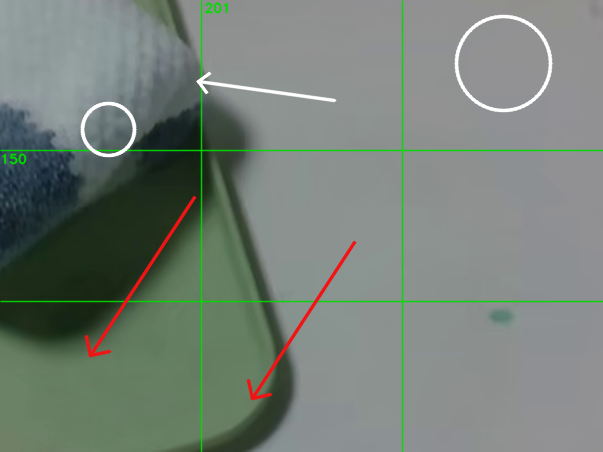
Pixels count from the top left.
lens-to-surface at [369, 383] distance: 37.5 cm.
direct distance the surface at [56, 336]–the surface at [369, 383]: 11.7 cm.
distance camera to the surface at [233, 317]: 39.0 cm.
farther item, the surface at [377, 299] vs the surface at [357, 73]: The surface at [357, 73].
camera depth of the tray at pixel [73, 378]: 37.7 cm.
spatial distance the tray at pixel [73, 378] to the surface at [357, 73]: 18.1 cm.
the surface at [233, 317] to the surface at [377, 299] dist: 5.4 cm.
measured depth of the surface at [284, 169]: 43.2 cm.
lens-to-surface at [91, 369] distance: 37.9 cm.
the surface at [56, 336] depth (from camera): 38.7 cm.
